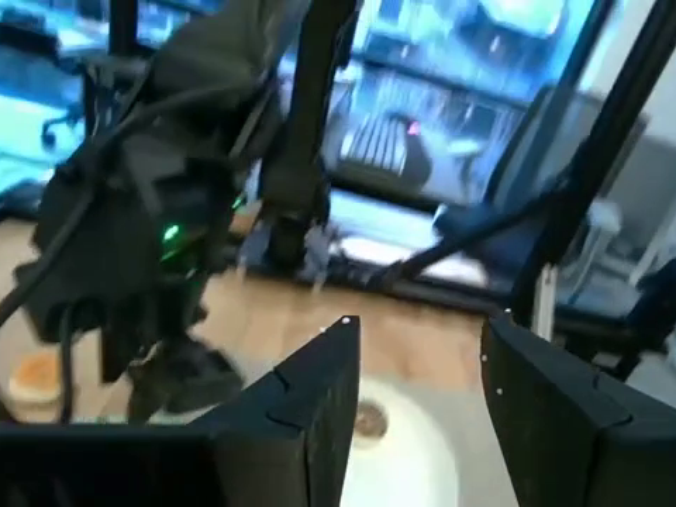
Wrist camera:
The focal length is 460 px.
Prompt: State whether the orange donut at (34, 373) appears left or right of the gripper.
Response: Left!

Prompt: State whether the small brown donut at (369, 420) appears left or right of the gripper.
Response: Left!

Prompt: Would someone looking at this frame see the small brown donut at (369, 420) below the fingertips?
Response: Yes.

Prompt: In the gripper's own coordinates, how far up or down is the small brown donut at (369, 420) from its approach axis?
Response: Shift 0.248 m down.

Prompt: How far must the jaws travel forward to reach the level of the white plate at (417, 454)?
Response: Still 0.257 m.

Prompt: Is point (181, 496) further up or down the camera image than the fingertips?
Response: In the camera image, point (181, 496) appears further down.

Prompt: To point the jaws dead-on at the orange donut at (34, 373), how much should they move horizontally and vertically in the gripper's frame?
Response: Move the gripper 0.314 m left and 0.175 m down.

